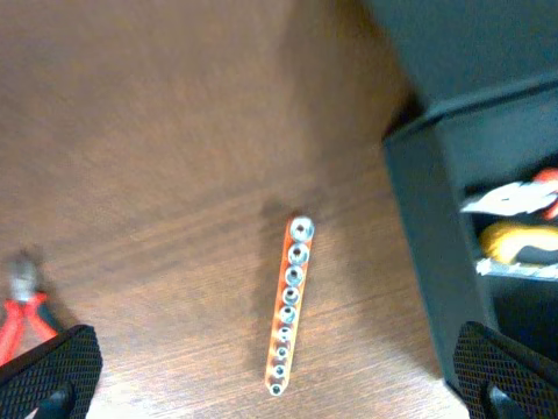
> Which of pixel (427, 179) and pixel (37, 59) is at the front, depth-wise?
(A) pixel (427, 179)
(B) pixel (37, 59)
A
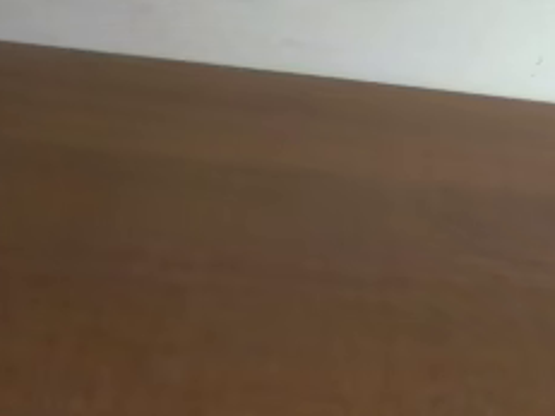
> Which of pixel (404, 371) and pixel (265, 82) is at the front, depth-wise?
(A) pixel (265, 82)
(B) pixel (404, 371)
B
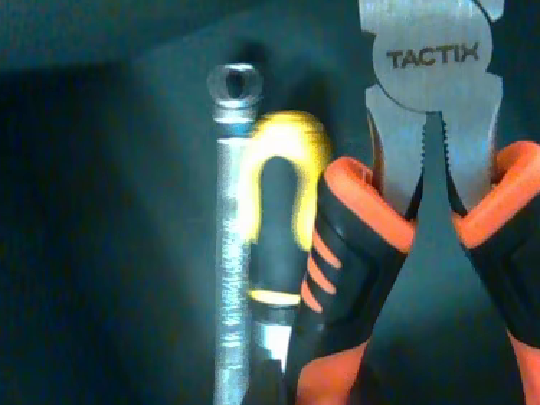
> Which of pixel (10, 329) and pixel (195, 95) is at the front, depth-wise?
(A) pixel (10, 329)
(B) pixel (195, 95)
A
